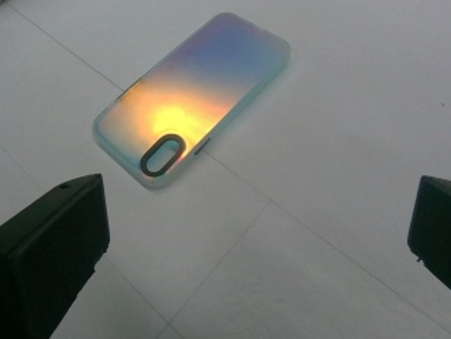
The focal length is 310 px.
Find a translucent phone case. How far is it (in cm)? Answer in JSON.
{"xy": [159, 123], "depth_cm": 21.8}
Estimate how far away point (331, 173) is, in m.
0.197
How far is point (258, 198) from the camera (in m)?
0.194
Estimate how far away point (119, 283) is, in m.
0.182
